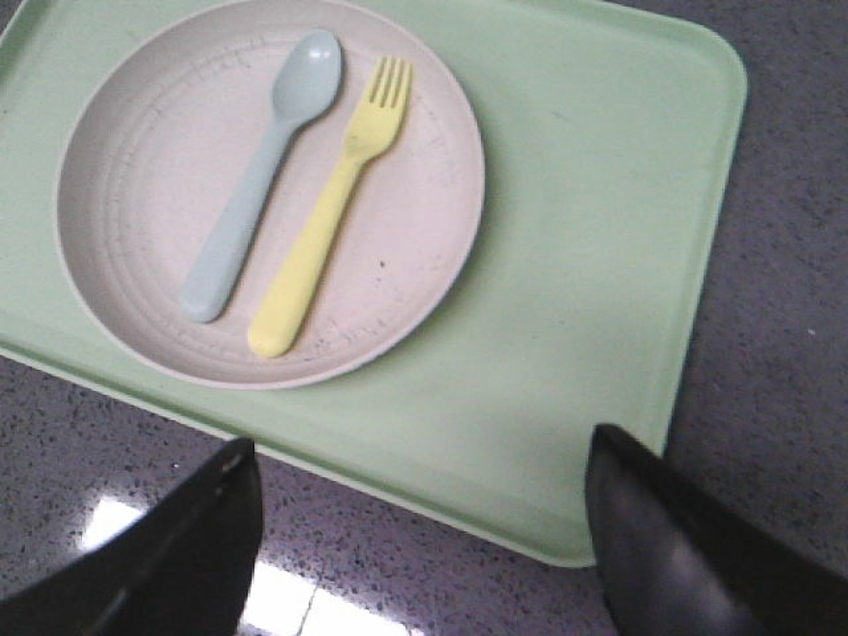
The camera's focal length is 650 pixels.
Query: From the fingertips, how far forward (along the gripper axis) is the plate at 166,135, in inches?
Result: The plate at 166,135: 9.6 in.
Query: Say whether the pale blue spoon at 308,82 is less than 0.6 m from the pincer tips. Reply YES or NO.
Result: YES
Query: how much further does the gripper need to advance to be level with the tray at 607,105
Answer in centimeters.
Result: That'd be 24.8 cm.
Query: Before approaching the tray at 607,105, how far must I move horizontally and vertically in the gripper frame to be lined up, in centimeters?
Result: Go 9.0 cm right and 4.8 cm up.
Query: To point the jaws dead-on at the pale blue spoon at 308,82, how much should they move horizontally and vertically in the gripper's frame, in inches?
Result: You'd move 2.4 in left and 2.3 in up.
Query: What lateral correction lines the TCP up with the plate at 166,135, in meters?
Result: Should be 0.134 m left.
